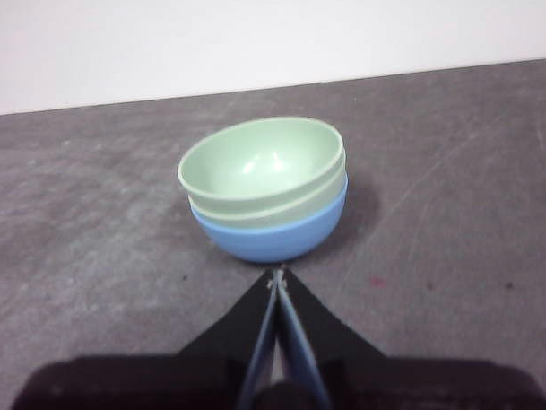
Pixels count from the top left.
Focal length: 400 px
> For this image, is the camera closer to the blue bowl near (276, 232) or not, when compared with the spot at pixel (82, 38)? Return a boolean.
true
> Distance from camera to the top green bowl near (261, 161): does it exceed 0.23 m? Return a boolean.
true
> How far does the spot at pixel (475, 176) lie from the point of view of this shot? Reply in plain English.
The range from the camera to the spot at pixel (475, 176) is 405 mm.
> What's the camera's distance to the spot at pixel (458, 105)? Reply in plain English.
The spot at pixel (458, 105) has a depth from the camera of 556 mm.
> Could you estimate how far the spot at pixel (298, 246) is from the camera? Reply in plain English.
Seen from the camera, the spot at pixel (298, 246) lies at a depth of 309 mm.
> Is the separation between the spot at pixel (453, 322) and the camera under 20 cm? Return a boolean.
false
